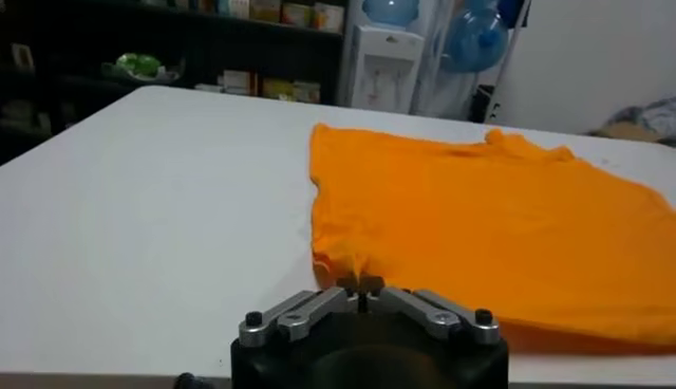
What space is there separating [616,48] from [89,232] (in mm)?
2625

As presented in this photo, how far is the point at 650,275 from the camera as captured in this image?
35.8 centimetres

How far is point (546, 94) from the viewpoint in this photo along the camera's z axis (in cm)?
210.3

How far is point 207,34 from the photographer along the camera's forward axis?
72.44 inches

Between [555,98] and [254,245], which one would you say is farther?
[555,98]

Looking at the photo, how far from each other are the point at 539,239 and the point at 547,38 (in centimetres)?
204.7

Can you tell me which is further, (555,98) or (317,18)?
(555,98)

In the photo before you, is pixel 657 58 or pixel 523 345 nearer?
pixel 523 345

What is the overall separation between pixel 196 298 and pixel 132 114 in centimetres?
42.4

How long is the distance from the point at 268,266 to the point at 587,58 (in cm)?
243.2

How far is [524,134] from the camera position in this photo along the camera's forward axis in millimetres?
753

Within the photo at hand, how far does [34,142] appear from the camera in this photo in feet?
6.110

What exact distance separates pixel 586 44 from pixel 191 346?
98.30 inches

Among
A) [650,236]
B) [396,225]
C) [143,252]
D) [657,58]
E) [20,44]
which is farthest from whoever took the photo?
[657,58]

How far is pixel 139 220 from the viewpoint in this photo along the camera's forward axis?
33.3 cm

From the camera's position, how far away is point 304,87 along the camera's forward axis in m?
1.901

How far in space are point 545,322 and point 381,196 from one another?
0.711 feet

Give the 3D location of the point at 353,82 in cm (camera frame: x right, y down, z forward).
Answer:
(5.9, -55.8, 169.1)

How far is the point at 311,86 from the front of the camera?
190.5 cm

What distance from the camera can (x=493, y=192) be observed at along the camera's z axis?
47.9 centimetres

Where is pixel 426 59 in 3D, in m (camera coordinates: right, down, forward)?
(0.473, -0.766, 1.925)

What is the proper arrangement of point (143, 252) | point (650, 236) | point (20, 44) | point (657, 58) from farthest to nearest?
point (657, 58) → point (20, 44) → point (650, 236) → point (143, 252)

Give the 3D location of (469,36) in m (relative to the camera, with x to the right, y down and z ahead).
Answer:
(0.564, -0.707, 1.515)
